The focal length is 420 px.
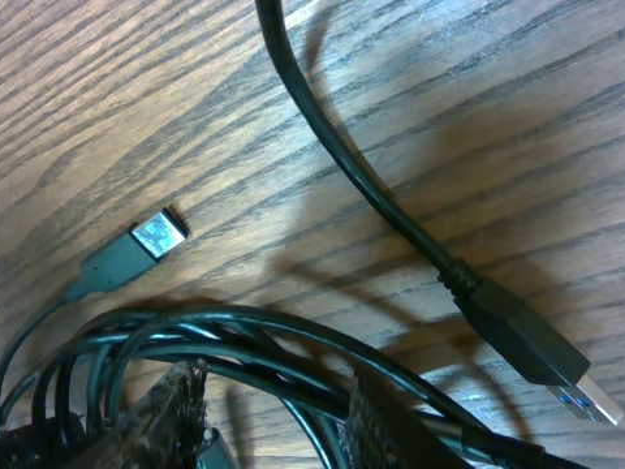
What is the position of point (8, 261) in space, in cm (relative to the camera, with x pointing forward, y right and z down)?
(15.7, -11.9, 1.1)

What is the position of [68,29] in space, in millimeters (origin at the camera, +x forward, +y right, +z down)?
(124, -75, -63)

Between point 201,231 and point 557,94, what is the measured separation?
10.1 centimetres

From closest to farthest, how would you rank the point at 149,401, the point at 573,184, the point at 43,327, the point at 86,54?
1. the point at 149,401
2. the point at 573,184
3. the point at 86,54
4. the point at 43,327

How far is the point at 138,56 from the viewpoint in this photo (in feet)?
0.397

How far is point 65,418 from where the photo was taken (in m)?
0.150

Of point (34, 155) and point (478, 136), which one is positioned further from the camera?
point (34, 155)

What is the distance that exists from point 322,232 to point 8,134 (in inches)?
4.59

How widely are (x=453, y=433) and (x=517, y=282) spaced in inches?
1.62

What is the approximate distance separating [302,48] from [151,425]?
0.093 meters

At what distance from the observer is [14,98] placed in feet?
0.445

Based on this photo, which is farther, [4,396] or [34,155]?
[4,396]

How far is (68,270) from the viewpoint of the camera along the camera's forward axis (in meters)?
0.150

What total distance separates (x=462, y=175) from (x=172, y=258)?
91 millimetres

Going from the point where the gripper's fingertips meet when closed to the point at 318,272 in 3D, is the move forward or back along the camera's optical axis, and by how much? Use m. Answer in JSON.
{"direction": "forward", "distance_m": 0.030}

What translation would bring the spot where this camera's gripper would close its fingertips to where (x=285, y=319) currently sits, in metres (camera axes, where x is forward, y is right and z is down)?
(0.030, -0.001, -0.009)

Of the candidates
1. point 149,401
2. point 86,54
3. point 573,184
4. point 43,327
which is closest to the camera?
point 149,401

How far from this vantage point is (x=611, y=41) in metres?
0.094

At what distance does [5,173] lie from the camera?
5.72 inches

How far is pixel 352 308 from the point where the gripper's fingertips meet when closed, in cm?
3.8

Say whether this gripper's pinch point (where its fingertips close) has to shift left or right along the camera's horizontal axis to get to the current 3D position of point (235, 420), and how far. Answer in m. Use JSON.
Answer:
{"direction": "left", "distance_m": 0.020}

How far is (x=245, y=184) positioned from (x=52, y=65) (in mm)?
75

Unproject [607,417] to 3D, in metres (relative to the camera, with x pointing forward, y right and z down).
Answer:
(0.114, 0.076, 0.047)

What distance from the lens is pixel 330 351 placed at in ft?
0.424

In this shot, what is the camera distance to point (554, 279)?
0.110 m

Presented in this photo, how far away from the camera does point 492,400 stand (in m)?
0.123

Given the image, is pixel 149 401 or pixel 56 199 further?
pixel 56 199
